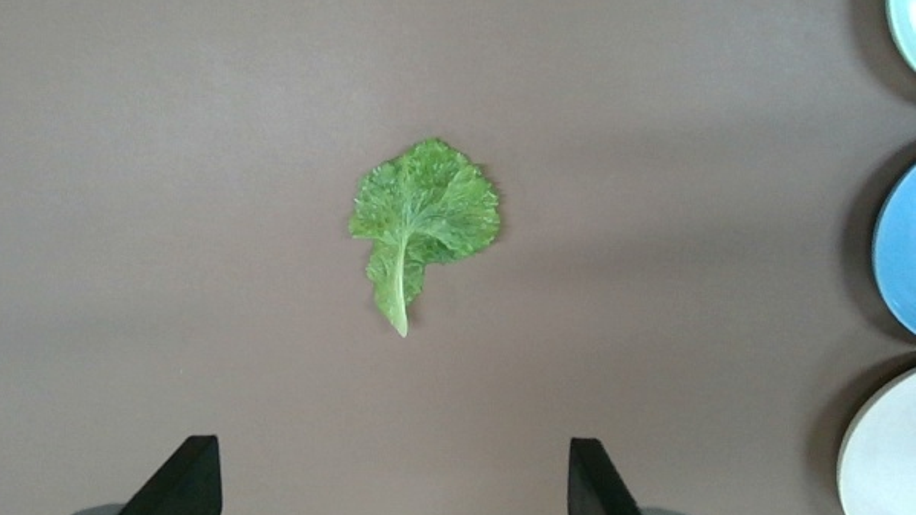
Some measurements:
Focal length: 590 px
- Give the straight-line distance between the leaf seen at (x=428, y=202) and the tool tip.
- 0.369 m
